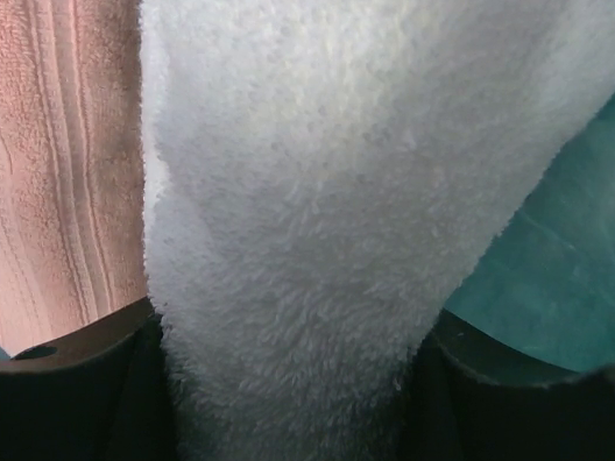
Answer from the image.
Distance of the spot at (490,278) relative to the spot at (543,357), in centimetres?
4.4 centimetres.

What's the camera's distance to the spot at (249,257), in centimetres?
7.4 centimetres.

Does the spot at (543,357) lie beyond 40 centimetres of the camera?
No.

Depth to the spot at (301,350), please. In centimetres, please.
8.1 centimetres.

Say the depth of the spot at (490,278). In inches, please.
7.1 inches.

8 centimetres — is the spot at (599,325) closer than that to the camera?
No.

